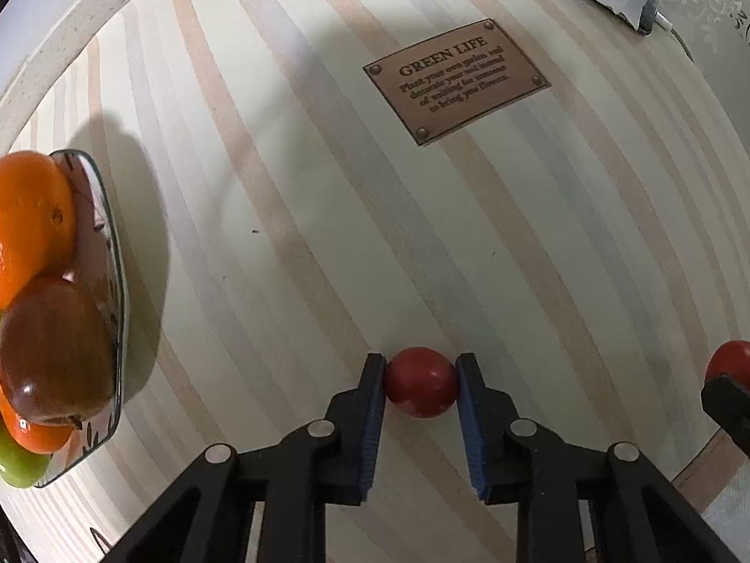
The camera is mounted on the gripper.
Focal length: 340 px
gripper opening for the small red tomato located at (420,376): 2.5 cm
depth at the small red tomato located at (420,376): 10.8 cm
